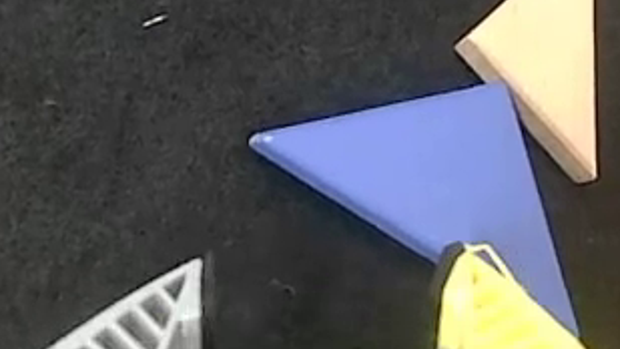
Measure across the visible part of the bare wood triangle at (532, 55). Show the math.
True size: about 2.5 cm
Endpoints: (460, 56), (594, 55)
Apparent size = sqrt((594 - 460)^2 + (56 - 55)^2) = 134 px
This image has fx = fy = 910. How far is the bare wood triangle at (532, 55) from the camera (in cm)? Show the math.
Distance from the camera = focal length * true size / apparent size = 910 * 2.5 / 134 = 17.0 cm
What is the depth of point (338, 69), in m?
0.169
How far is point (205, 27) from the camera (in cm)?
16.7
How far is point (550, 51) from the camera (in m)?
0.169
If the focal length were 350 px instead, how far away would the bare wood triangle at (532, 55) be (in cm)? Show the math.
Distance from the camera = focal length * true size / apparent size = 350 * 2.5 / 134 = 6.5 cm
